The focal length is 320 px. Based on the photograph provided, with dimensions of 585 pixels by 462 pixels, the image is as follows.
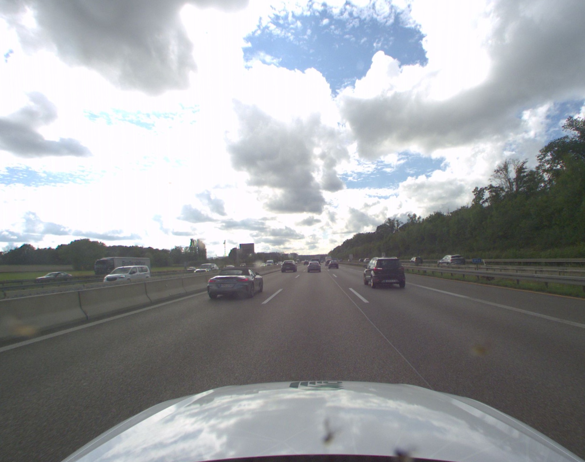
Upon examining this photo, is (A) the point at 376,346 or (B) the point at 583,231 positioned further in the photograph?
(B) the point at 583,231

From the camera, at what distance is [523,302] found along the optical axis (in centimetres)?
981

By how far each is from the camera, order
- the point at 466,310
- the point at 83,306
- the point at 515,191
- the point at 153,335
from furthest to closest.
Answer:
the point at 515,191 > the point at 83,306 > the point at 466,310 > the point at 153,335

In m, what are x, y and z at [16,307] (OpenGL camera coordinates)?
(-6.12, -1.71, -7.47)

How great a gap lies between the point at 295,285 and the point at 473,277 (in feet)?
37.3

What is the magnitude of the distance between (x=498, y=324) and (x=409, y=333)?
2.29m

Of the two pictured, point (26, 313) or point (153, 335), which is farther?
point (26, 313)

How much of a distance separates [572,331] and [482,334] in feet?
5.97

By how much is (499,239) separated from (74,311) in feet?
160

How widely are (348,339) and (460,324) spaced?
2.81 metres

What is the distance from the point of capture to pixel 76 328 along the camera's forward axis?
8.02 m

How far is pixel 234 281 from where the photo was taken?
38.4 ft

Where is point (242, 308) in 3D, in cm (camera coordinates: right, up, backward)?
(-157, -251, -1039)

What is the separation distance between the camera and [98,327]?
8.24 meters

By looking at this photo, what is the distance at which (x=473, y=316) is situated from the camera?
7.66 m

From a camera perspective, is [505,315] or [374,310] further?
[374,310]

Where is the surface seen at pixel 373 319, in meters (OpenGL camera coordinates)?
(2.07, -2.22, -7.90)

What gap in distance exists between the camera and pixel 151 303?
1267 cm

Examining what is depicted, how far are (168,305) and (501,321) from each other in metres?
10.6

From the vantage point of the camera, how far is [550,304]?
9180 mm

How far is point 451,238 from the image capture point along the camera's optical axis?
60.8m

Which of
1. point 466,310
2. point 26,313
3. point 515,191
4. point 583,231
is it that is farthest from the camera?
point 515,191

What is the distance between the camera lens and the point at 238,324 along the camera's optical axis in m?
7.92
